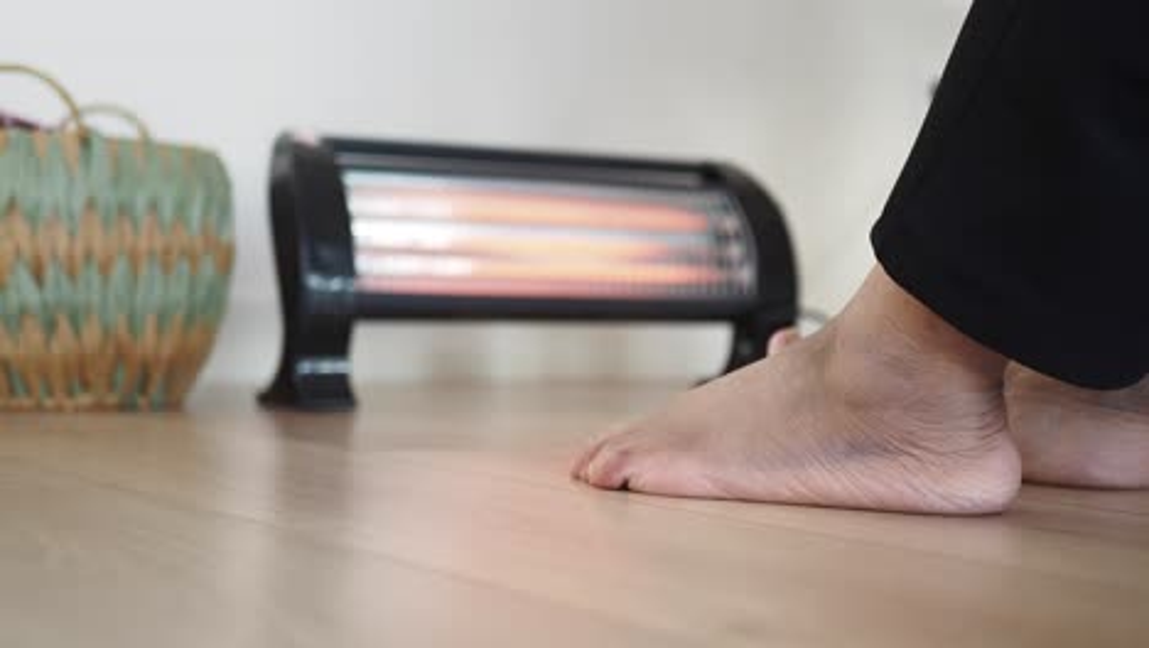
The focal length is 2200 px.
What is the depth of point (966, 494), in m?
1.183
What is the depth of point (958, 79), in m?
1.113
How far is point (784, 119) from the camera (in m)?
2.270
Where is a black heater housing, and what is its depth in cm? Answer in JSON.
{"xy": [516, 195], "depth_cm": 182.5}
